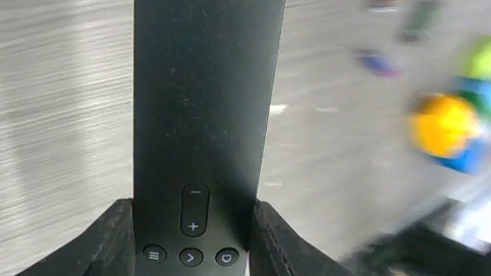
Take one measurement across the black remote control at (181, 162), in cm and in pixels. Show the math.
Physical size ≈ 3.8 cm
Edges: (134, 159), (260, 168)
Apparent size = √((260 - 134)² + (168 - 159)²) = 126 px
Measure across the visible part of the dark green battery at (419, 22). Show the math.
Physical size ≈ 4.0 cm
Edges: (410, 40), (432, 0)
Apparent size = √((432 - 410)² + (40 - 0)²) = 46 px
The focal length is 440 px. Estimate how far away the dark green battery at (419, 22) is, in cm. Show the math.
Depth = focal length · physical size / apparent size = 440 · 4.0 / 46 = 38.3 cm
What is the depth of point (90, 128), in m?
0.234
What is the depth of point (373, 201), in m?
0.450
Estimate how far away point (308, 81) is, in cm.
32.6
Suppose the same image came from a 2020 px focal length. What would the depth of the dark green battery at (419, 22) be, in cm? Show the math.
Depth = focal length · physical size / apparent size = 2020 · 4.0 / 46 = 175.7 cm
